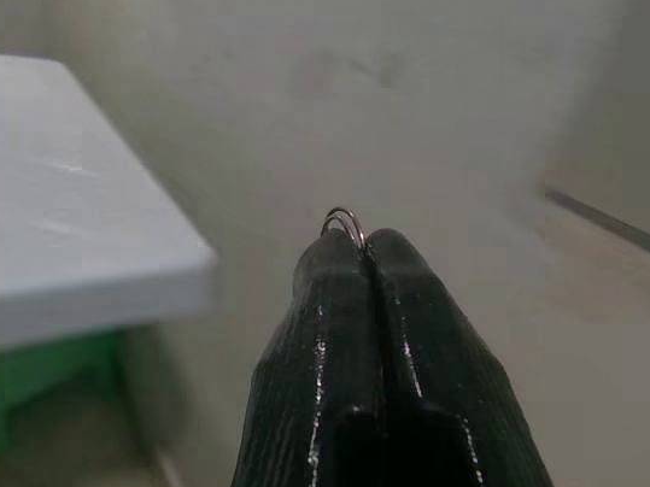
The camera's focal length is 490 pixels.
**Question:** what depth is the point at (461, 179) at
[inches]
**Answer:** 12.2 in.

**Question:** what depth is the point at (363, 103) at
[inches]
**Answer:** 14.8 in.

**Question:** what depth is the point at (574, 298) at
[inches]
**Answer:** 10.3 in.

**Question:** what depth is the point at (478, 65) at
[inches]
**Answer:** 11.4 in.

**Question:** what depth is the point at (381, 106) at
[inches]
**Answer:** 14.2 in.

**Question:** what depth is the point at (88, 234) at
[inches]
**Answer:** 14.7 in.

